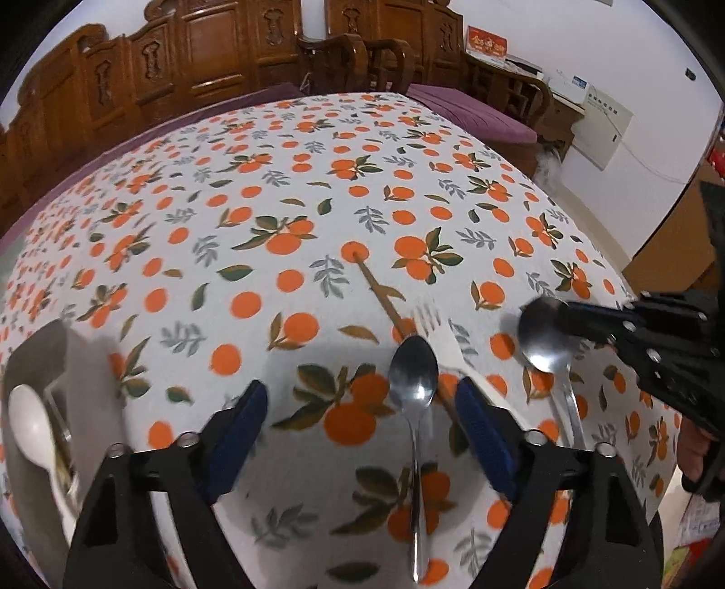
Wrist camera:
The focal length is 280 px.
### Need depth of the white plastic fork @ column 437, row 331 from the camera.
Approximately 7.0 inches.

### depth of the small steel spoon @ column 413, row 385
Close to 5.9 inches.

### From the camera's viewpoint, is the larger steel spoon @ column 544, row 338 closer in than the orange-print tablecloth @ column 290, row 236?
Yep

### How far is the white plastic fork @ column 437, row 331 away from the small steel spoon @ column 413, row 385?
Looks like 1.7 inches.

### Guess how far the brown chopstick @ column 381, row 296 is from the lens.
Maybe 7.4 inches.

